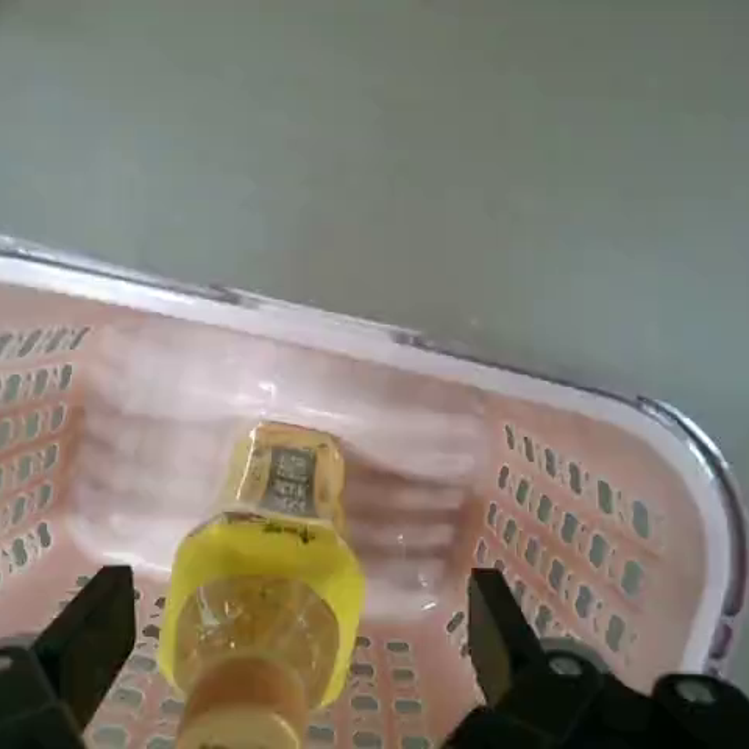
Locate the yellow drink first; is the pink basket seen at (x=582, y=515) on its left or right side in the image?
Right
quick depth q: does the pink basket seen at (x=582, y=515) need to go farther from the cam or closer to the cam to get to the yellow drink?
Closer
